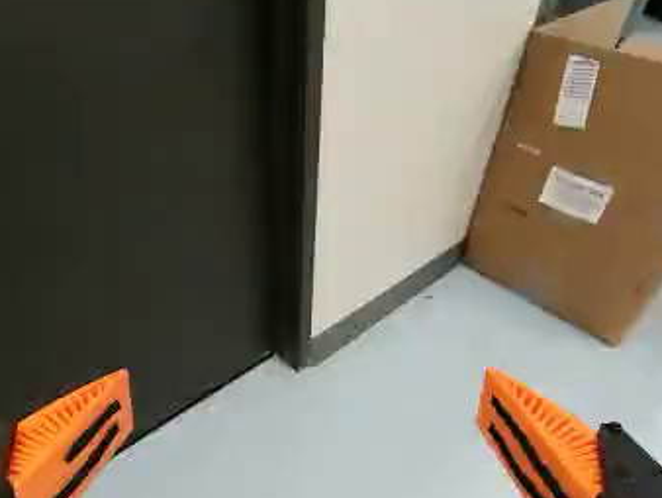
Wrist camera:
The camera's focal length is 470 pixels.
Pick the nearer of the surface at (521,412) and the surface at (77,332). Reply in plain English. From the camera's viewpoint, the closer of the surface at (521,412) and the surface at (77,332) is the surface at (521,412).
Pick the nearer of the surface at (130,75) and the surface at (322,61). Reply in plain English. From the camera's viewpoint, the closer of the surface at (130,75) and the surface at (322,61) is the surface at (130,75).
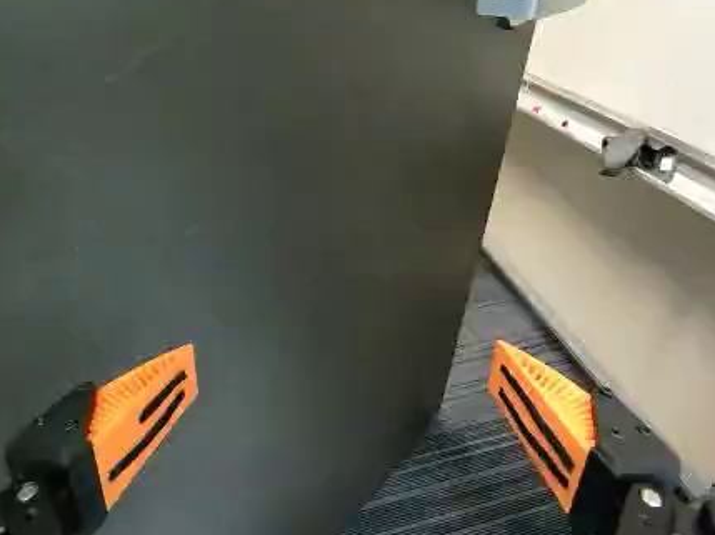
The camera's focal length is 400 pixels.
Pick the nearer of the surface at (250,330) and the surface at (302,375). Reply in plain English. From the camera's viewpoint, the closer of the surface at (250,330) and the surface at (302,375) is the surface at (250,330).
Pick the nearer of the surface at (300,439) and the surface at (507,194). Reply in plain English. From the camera's viewpoint, the closer of the surface at (300,439) and the surface at (507,194) is the surface at (300,439).
